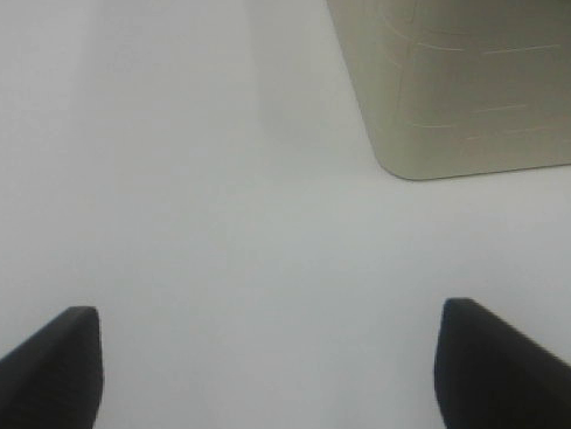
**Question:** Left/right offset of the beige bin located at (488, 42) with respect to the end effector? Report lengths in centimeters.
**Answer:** right: 13.1

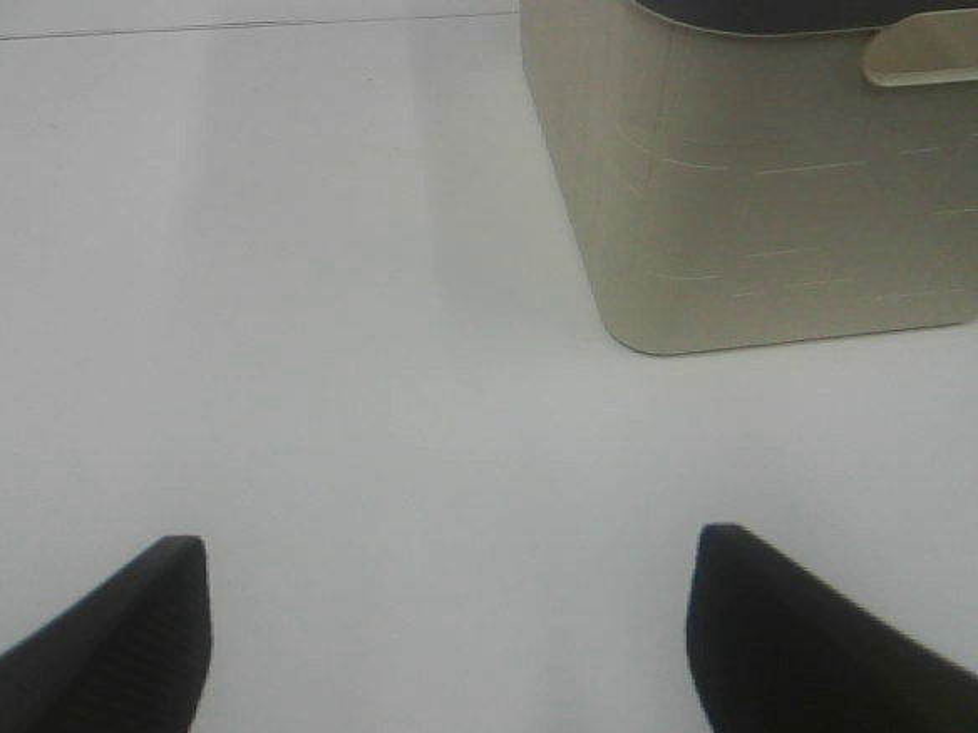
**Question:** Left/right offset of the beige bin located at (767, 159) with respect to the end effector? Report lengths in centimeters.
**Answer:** right: 13.3

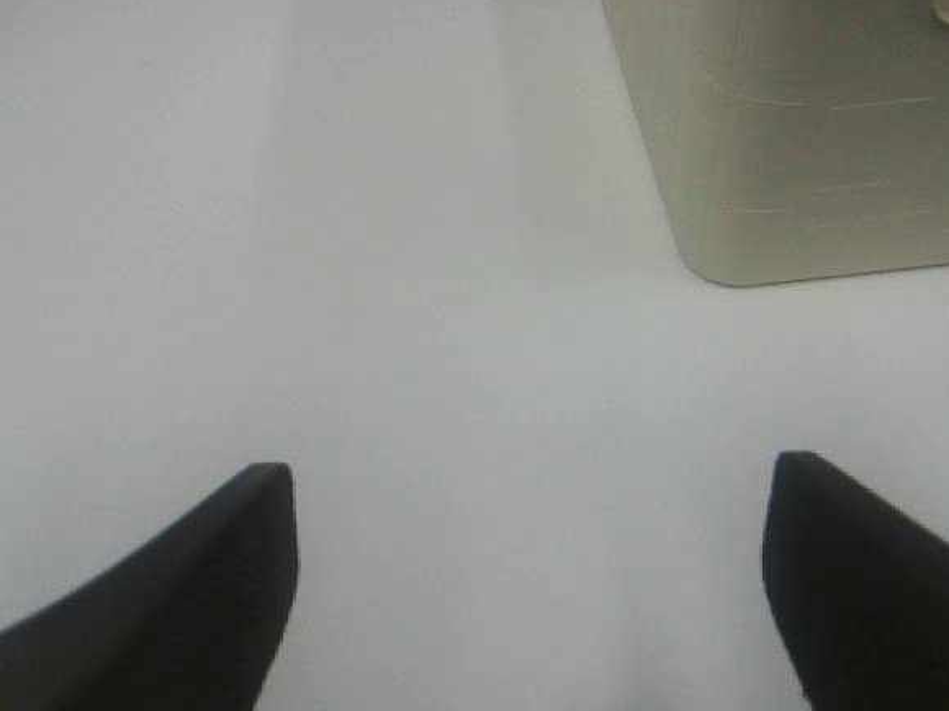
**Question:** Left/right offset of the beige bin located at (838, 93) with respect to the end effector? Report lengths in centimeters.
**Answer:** right: 13.1

